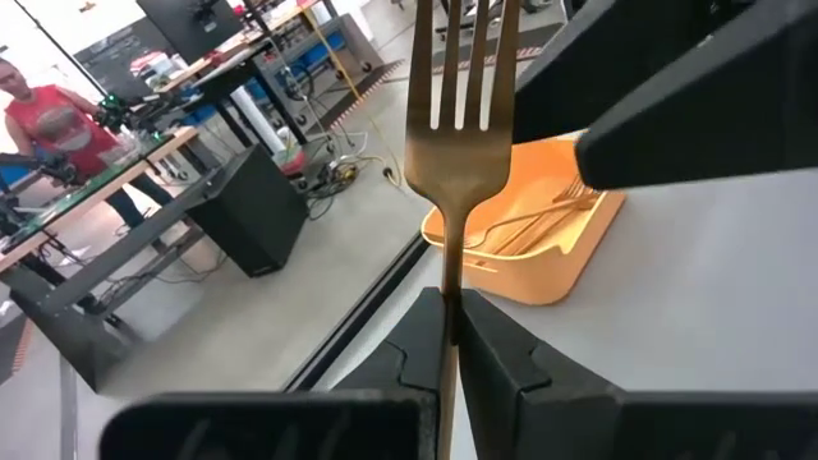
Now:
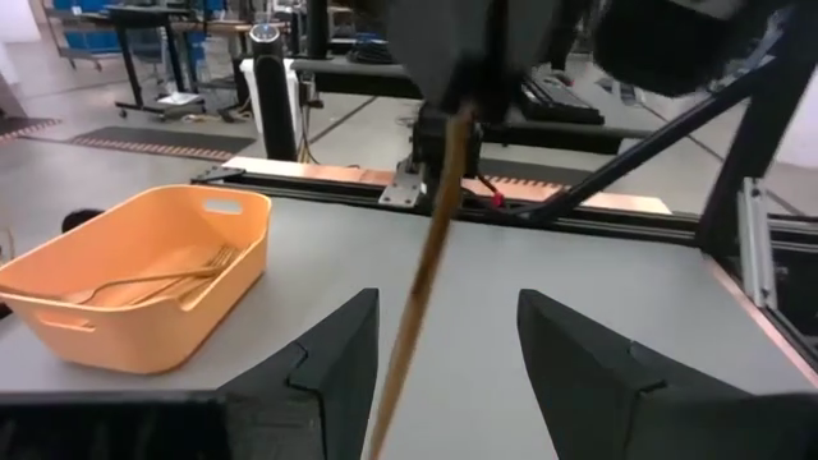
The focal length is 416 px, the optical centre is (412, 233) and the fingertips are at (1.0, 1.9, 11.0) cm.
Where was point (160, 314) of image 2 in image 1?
[549, 259]
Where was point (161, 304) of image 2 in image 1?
[549, 251]
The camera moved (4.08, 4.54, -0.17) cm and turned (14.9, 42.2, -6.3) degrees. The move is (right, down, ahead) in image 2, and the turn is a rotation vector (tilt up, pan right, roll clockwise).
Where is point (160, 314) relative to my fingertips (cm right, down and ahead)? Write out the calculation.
Same point in image 1: (549, 259)
Lens distortion: small
Without the rotation = (549, 259) rotated by (-14.9, -42.2, 6.3) degrees = (213, 379)
Disparity in y = 379 - 314 = 65 px
Pixels from centre = 379 - 233 = 146 px
Depth = (focal length * move down - pixels from centre * move ahead) / disparity = (416 * 4.54 - 146 * (-0.17)) / 65 = (1888.64 - (-24.82)) / 65 = 1913.46 / 65 = 29.4 cm
Right of the camera: about -18.0 cm
Down from the camera: about 5.8 cm
Offset = (right, down, depth) - fingertips = (-18.0, 5.8, 29.4) - (1.0, 1.9, 11.0) = (-19.0, 3.9, 18.4) cm
If I closed now, would that point be between the fingertips? no
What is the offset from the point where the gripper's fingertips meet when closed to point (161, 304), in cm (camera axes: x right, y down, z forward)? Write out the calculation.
Same point in image 1: (549, 251)
Lens distortion: small
Without the rotation = (549, 251) rotated by (-14.9, -42.2, 6.3) degrees = (214, 370)
Disparity in y = 370 - 304 = 66 px
Pixels from centre = 370 - 233 = 137 px
Depth = (focal length * move down - pixels from centre * move ahead) / disparity = (416 * 4.54 - 137 * (-0.17)) / 66 = (1888.64 - (-23.29)) / 66 = 1911.93 / 66 = 29.0 cm
Right of the camera: about -17.7 cm
Down from the camera: about 5.0 cm
Offset = (right, down, depth) - fingertips = (-17.7, 5.0, 29.0) - (1.0, 1.9, 11.0) = (-18.7, 3.1, 18.0) cm
If I closed now, would that point be between the fingertips? no
